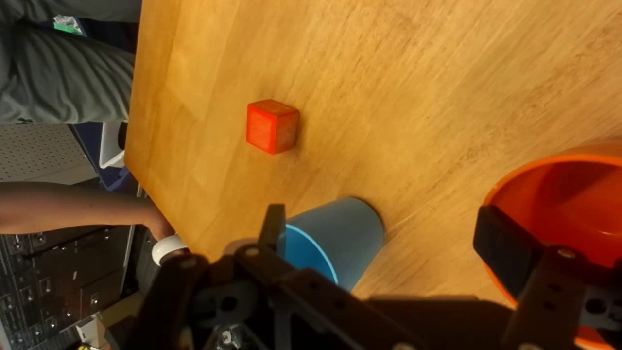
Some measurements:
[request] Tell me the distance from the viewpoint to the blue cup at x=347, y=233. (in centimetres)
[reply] around 25.5 centimetres
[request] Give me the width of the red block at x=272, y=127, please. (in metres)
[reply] around 0.047 metres
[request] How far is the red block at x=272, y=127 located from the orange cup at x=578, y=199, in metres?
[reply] around 0.216 metres
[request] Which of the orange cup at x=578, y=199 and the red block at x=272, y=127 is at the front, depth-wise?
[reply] the orange cup
